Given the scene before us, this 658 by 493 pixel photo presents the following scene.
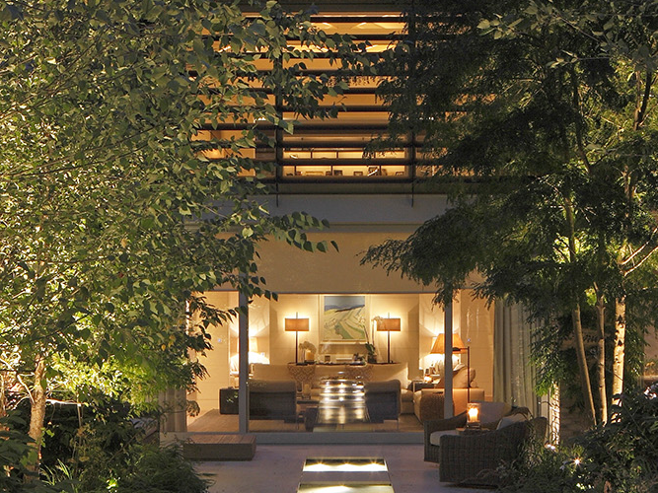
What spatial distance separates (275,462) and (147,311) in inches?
315

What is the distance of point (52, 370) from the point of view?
9256 millimetres

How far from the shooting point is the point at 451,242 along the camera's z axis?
12165 mm

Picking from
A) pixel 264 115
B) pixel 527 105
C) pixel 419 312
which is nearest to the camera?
pixel 264 115

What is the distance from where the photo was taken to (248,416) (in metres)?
17.8

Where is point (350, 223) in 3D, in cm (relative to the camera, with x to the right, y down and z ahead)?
(31, -32, 1734)

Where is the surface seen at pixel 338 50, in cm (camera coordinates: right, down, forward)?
(6, -115, 732)

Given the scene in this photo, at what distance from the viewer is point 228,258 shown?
313 inches

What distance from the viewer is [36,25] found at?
6339 millimetres

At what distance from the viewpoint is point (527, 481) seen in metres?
11.4

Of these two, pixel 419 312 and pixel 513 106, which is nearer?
pixel 513 106

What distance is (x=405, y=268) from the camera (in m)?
13.0

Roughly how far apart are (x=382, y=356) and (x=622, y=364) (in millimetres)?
10845

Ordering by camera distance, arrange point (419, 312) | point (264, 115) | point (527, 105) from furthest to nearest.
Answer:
point (419, 312) > point (527, 105) > point (264, 115)

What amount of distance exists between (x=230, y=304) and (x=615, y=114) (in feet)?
33.9

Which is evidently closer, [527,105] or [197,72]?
[197,72]

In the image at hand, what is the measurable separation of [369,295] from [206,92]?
12452mm

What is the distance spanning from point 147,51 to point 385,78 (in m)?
6.46

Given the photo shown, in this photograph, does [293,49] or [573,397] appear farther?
[573,397]

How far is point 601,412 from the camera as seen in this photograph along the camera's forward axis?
447 inches

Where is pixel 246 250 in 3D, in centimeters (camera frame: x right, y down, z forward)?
(-53, 3, 798)

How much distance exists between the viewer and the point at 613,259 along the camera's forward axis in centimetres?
1099

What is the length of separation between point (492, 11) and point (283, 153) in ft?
23.3
